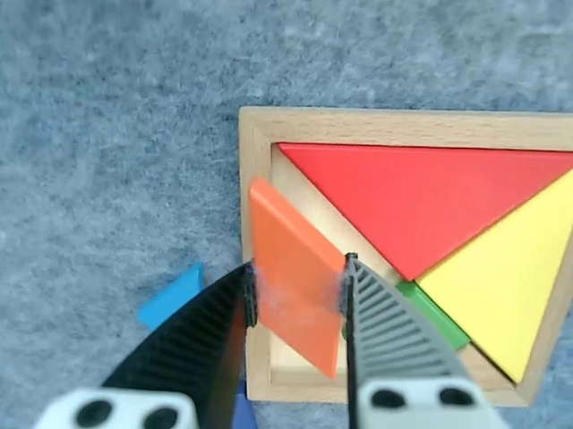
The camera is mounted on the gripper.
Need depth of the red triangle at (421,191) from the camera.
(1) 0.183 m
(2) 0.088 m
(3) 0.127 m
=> 3
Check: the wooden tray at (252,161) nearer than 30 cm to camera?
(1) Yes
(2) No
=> 1
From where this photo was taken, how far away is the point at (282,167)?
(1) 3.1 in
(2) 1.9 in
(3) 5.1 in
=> 3
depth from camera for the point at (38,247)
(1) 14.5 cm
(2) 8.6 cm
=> 1
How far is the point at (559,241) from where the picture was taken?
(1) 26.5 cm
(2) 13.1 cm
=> 2
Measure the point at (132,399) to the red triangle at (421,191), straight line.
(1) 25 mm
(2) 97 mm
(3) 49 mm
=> 2
